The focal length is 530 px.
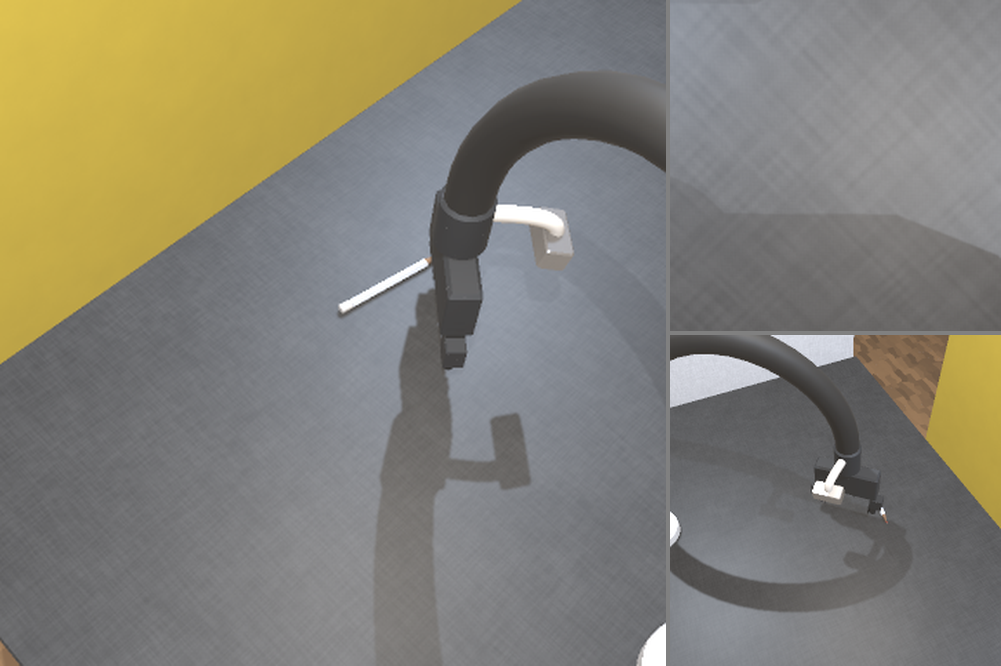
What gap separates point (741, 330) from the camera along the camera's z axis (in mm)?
147

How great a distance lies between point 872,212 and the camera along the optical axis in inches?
5.29

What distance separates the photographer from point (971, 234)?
0.130m

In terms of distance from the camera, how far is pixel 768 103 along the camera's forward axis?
5.31 inches
